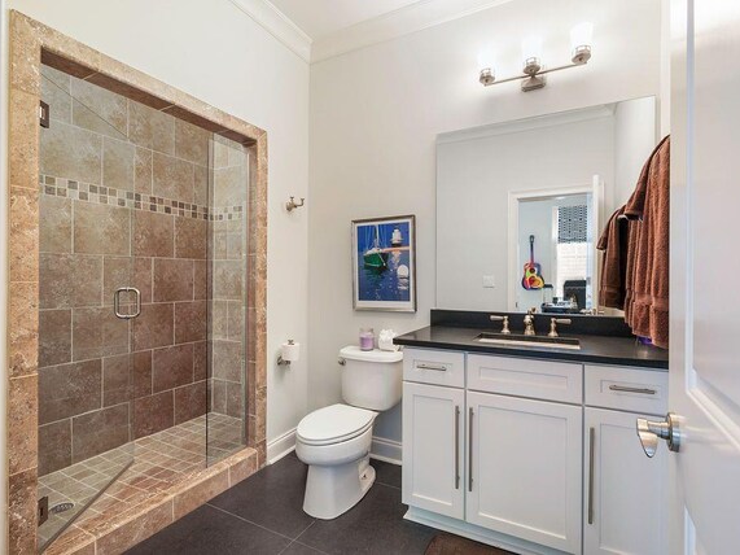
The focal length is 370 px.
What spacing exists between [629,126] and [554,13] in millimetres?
774

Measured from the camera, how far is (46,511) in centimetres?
149

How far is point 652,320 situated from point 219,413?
96.0 inches

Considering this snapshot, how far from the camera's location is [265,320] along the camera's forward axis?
7.76ft

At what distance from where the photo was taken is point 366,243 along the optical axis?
2.54 metres

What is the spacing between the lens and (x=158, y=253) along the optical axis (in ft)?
9.06

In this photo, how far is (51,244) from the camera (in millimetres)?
1643

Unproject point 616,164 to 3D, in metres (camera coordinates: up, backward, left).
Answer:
(0.59, -1.87, -1.27)

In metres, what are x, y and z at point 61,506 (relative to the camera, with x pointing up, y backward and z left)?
(-0.97, -1.59, 1.30)

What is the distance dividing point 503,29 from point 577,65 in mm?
509

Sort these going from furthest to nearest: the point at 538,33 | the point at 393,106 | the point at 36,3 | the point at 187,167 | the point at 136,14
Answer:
the point at 187,167
the point at 393,106
the point at 538,33
the point at 136,14
the point at 36,3

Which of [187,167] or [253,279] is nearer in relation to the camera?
[253,279]

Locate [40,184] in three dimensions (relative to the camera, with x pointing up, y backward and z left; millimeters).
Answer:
(368, -1495, 1305)

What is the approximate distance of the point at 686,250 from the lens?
1.93 feet

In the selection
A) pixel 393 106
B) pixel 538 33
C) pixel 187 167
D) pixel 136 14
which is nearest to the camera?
pixel 136 14

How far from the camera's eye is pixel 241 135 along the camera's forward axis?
88.8 inches

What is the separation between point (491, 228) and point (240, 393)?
1.88 metres

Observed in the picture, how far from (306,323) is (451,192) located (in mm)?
1401

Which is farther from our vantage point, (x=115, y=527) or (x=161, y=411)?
(x=161, y=411)

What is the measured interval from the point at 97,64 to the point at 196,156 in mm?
1520

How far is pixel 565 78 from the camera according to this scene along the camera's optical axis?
2010mm

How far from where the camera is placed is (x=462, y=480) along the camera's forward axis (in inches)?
66.1

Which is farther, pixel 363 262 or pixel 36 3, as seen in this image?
pixel 363 262
